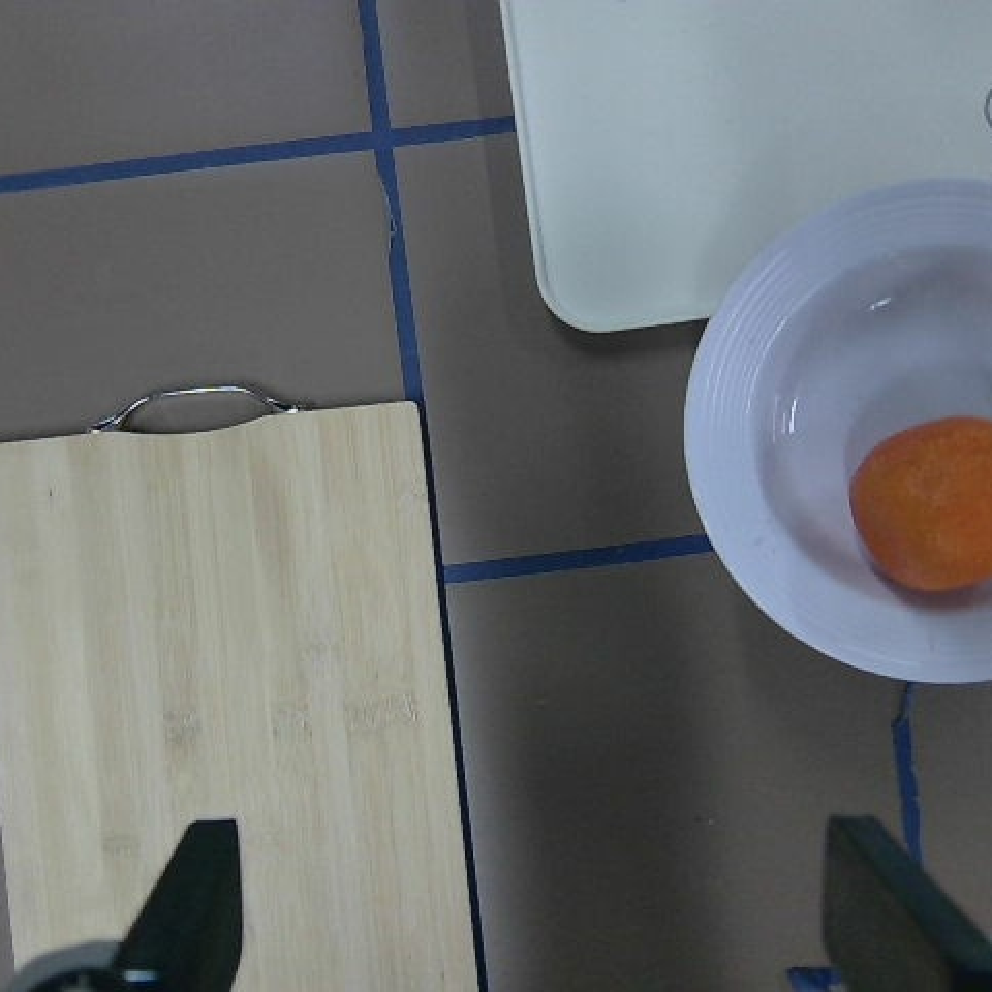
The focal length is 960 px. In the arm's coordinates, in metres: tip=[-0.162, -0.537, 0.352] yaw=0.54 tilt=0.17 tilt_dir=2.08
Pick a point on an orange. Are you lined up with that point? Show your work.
Orange: pixel (951, 497)
Where the gripper would land: (477, 645)
Gap right in the picture: about 0.203 m
Gap up in the picture: about 0.070 m
Picture right, in the arm's axes = (cos(yaw), sin(yaw)) = (cos(0.54), sin(0.54)) = (0.858, 0.514)
Picture up, in the arm's axes = (-sin(yaw), cos(yaw)) = (-0.514, 0.858)
Move = gap right * picture right + gap up * picture up = 0.203 * (0.858, 0.514) + 0.070 * (-0.514, 0.858) = (0.138, 0.164) m
Target = tip + move = (-0.162, -0.537) + (0.138, 0.164) = (-0.024, -0.373) m
Distance to move = sqrt(0.138^2 + 0.164^2) = 0.214 m
Lined up (within 0.02 m)? 0.214 >= 0.02, so no
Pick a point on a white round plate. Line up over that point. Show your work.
White round plate: pixel (937, 298)
Where the gripper would land: (477, 645)
Gap right in the picture: about 0.225 m
Gap up in the picture: about 0.168 m
Picture right, in the arm's axes = (cos(yaw), sin(yaw)) = (cos(0.54), sin(0.54)) = (0.858, 0.514)
Picture up, in the arm's axes = (-sin(yaw), cos(yaw)) = (-0.514, 0.858)
Move = gap right * picture right + gap up * picture up = 0.225 * (0.858, 0.514) + 0.168 * (-0.514, 0.858) = (0.107, 0.260) m
Target = tip + move = (-0.162, -0.537) + (0.107, 0.260) = (-0.055, -0.277) m
Distance to move = sqrt(0.107^2 + 0.260^2) = 0.281 m
Lined up already (within 0.02 m)? 0.281 >= 0.02, so no
